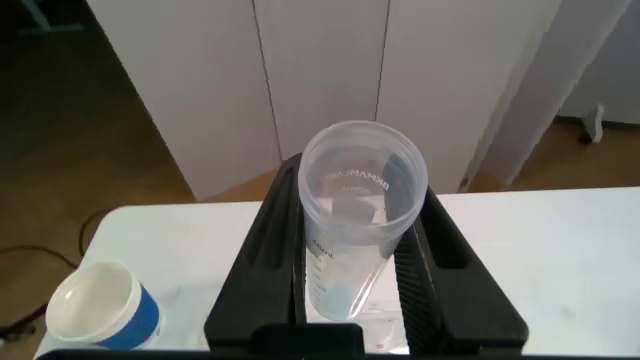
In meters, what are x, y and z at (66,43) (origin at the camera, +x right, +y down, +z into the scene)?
(-1.825, -0.998, 2.358)

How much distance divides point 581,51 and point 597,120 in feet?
2.38

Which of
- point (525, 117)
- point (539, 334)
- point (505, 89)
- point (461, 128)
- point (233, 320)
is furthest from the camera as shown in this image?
point (525, 117)

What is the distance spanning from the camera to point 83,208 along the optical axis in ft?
4.66

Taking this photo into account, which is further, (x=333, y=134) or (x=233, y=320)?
(x=333, y=134)

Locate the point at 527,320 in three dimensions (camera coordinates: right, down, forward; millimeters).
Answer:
(232, 154, 348)

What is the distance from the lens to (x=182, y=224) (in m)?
0.45

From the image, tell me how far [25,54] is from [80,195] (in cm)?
160.2

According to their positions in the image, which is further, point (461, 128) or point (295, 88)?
point (295, 88)

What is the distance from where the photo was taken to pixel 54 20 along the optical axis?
255.6 centimetres

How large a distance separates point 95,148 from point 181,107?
3.077 feet

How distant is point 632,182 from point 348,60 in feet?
4.20

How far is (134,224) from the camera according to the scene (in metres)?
0.45

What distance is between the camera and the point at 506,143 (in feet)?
4.02

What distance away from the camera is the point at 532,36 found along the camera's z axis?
74.7 centimetres

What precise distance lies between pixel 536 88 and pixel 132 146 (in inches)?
69.55

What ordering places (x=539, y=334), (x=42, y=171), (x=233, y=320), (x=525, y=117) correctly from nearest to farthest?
1. (x=233, y=320)
2. (x=539, y=334)
3. (x=525, y=117)
4. (x=42, y=171)

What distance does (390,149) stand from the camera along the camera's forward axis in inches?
3.83

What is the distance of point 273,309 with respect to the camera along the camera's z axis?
69 millimetres

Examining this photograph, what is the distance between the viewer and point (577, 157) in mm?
1405

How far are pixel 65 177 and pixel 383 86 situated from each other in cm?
153.6

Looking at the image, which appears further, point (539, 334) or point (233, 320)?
point (539, 334)

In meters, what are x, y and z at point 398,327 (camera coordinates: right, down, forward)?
(0.089, 0.156, 0.337)
